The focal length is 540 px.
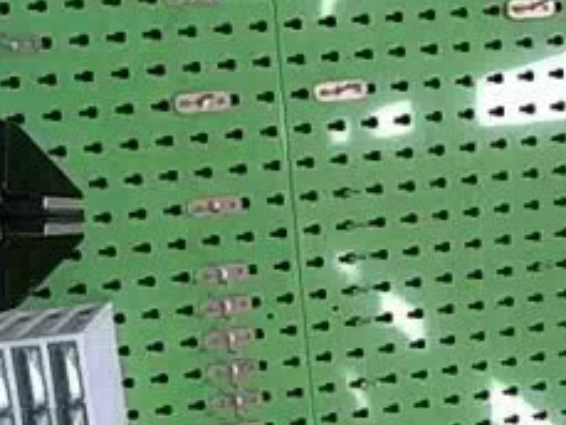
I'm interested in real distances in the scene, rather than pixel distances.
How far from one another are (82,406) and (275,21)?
1.858 ft

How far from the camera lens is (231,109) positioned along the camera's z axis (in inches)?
30.22

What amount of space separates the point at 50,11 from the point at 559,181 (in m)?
0.79

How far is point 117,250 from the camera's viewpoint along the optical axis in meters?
0.78

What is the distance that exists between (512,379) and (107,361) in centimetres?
62.5

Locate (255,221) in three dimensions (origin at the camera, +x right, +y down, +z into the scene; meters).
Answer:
(-0.039, 0.013, 0.787)

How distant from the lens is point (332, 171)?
2.588 ft

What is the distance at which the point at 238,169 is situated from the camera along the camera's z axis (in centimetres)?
79.5

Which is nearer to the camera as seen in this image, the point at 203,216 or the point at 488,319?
the point at 203,216

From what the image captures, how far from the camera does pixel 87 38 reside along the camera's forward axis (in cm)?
75.9

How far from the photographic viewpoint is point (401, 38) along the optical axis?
2.552 feet

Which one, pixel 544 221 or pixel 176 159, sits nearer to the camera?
pixel 176 159

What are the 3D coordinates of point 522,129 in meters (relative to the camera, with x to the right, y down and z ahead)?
(0.368, -0.127, 0.807)

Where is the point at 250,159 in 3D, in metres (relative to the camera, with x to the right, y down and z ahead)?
(-0.046, -0.077, 0.777)

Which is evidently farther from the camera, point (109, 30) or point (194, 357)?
point (194, 357)

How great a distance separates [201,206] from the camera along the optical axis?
77.7 cm

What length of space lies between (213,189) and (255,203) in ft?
0.21

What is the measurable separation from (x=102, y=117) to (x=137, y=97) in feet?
0.18

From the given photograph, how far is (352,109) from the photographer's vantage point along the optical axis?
0.78 meters

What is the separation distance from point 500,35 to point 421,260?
359 mm

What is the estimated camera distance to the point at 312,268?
80.0cm
